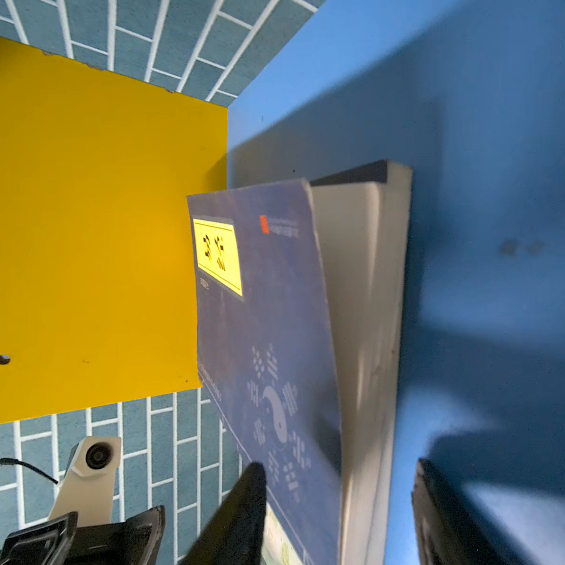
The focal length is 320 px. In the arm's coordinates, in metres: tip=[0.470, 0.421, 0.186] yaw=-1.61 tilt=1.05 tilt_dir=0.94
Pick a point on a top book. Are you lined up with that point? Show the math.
Top book: at (300, 246)
Where the gripper would land, going straight down: (332, 473)
Gap right in the image ≈ 0.000 m
Gap up in the image ≈ 0.063 m
Image right, in the arm's axes = (cos(yaw), sin(yaw)) = (cos(-1.61), sin(-1.61)) = (-0.039, -0.999)
Image up, in the arm's axes = (-sin(yaw), cos(yaw)) = (0.999, -0.039)
Move = gap right × image right + gap up × image up = 0.000 × (-0.039, -0.999) + 0.063 × (0.999, -0.039) = (0.063, -0.002) m
Goal = tip + move = (0.470, 0.421) + (0.063, -0.002) = (0.533, 0.419) m
Distance to move = √(0.063² + (-0.002)²) = 0.063 m
Lined up (within 0.02 m)? 0.063 ≥ 0.02, so no
